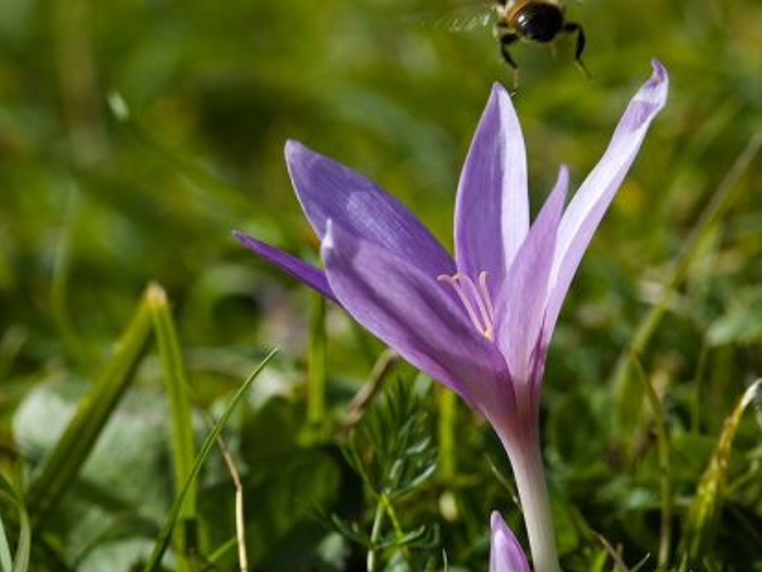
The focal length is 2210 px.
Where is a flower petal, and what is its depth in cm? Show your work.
Location: (602, 189)
Edge pixels: (547, 340), (661, 67)
Size in the image = sqrt((661 - 547)^2 + (340 - 67)^2) = 296 px
Physical size: about 3.6 cm
Depth = focal length * physical size / size in the image = 2210 * 3.6 / 296 = 26.9 cm
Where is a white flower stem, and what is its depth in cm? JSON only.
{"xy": [541, 541], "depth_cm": 27.8}
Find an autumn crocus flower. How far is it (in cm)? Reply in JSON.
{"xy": [469, 288], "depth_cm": 29.2}
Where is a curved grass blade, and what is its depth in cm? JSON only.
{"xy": [172, 517], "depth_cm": 30.6}
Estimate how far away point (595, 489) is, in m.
0.352
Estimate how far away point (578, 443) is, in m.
0.365
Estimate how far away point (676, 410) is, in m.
0.380
